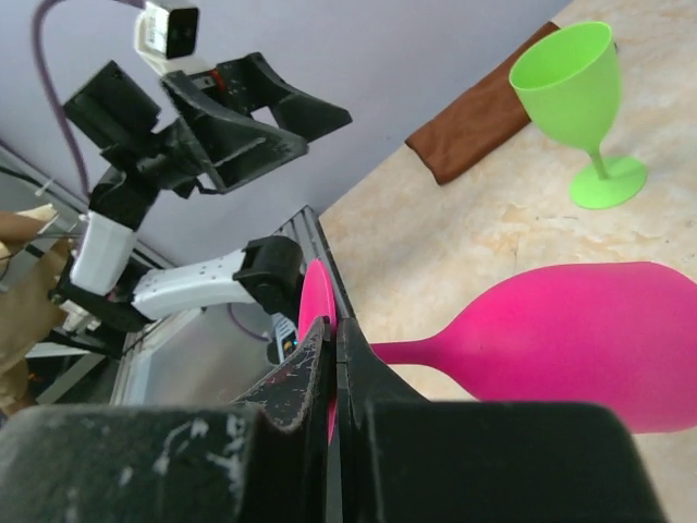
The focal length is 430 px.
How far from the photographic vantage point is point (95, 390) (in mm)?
2975

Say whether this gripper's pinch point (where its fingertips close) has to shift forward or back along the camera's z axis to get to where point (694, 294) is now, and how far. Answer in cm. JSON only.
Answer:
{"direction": "forward", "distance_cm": 3.0}

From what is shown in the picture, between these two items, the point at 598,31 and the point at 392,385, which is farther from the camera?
the point at 598,31

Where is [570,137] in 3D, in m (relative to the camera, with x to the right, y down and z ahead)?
(0.207, -0.119, 0.395)

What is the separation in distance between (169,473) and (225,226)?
34.39 inches

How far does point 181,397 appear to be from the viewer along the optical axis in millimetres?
749

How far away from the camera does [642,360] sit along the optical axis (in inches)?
6.34

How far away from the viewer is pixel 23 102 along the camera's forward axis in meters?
0.664

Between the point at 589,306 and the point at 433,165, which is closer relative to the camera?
the point at 589,306

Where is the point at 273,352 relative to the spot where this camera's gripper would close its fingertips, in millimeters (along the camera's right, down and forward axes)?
(-110, 113, 506)

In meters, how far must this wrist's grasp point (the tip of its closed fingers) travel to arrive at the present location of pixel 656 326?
0.126

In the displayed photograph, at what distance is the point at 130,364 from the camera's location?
0.968 m

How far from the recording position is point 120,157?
16.29 inches

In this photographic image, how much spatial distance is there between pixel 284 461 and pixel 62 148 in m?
0.852

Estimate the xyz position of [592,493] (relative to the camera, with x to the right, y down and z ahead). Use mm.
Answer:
(17, 16, 30)

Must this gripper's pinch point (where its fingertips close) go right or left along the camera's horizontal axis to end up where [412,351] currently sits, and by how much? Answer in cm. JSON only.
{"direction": "right", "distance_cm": 3.0}

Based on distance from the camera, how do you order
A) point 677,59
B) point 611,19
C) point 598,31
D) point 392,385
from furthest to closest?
point 611,19
point 677,59
point 598,31
point 392,385

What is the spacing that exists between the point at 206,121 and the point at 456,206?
0.373 m

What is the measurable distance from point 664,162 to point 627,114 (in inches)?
3.84

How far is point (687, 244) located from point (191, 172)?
45.1 centimetres

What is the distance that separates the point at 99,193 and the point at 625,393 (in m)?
0.483

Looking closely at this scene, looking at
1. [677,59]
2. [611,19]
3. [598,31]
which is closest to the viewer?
[598,31]

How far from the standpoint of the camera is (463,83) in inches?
31.72

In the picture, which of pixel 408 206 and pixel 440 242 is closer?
pixel 440 242

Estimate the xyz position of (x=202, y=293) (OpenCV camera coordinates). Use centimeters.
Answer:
(-19.9, 3.9, 57.9)

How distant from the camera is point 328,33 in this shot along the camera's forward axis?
0.712 metres

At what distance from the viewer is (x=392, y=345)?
0.175 m
